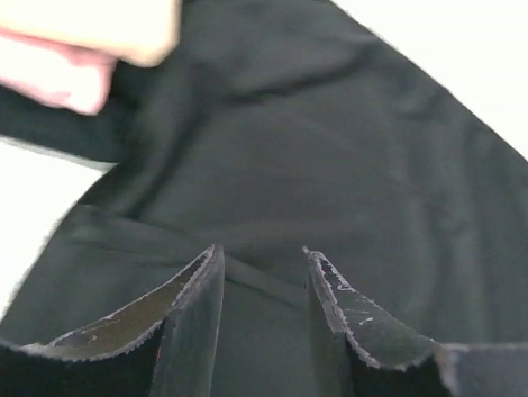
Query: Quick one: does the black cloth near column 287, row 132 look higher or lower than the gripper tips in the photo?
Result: higher
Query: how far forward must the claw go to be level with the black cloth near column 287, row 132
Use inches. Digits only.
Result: 6
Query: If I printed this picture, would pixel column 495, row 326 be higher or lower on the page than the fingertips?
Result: lower
